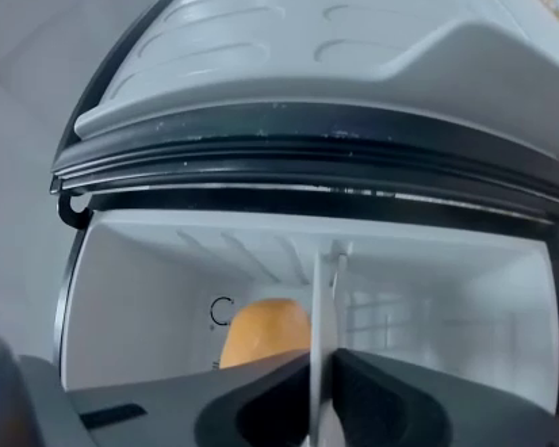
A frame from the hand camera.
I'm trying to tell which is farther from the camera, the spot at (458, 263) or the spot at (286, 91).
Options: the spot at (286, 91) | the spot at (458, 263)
the spot at (458, 263)
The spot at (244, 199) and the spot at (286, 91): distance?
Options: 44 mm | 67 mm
67 mm
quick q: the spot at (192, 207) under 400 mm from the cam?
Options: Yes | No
Yes
